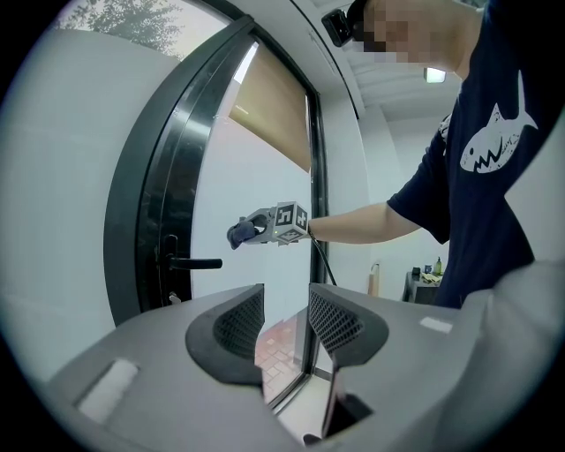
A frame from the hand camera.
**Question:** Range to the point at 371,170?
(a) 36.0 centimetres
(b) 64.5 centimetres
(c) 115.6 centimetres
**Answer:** c

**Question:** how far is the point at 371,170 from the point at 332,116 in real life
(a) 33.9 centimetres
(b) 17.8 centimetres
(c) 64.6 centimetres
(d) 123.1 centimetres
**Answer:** c

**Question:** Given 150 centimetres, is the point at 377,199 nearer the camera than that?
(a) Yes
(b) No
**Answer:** a

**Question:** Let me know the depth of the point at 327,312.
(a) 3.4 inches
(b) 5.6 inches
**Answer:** a

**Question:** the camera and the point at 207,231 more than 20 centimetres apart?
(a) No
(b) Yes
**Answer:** b

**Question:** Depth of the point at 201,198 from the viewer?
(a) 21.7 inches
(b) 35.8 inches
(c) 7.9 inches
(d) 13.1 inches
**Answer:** d

